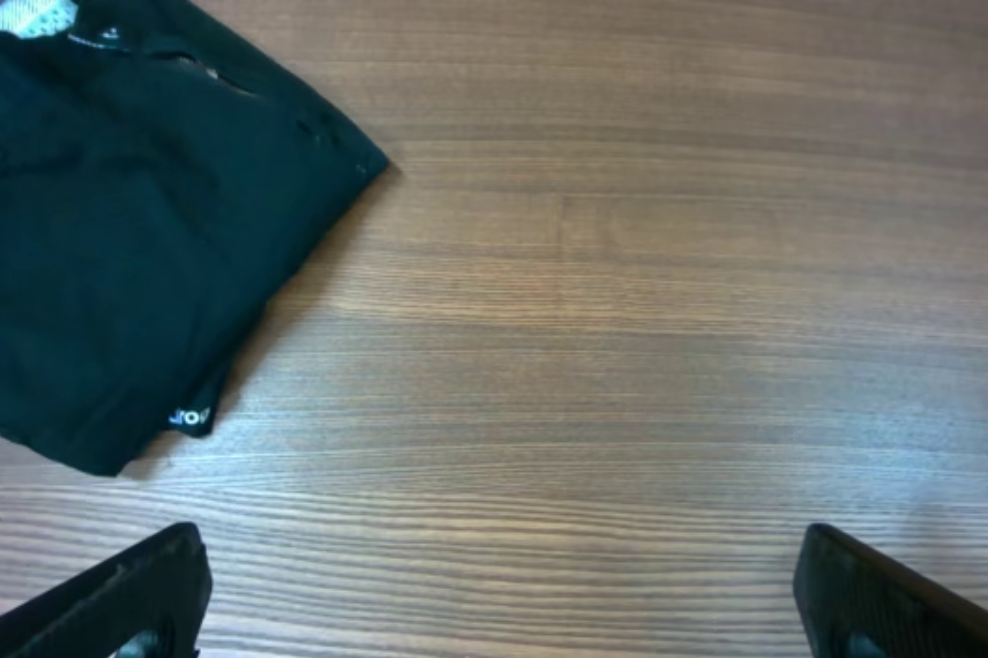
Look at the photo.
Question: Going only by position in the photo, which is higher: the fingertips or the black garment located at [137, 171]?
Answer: the black garment located at [137, 171]

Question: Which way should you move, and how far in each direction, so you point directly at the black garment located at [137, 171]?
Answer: 21.9 cm left, 0.4 cm up

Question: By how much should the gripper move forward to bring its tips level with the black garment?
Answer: 29.4 cm

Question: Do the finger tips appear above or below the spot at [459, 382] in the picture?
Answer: below

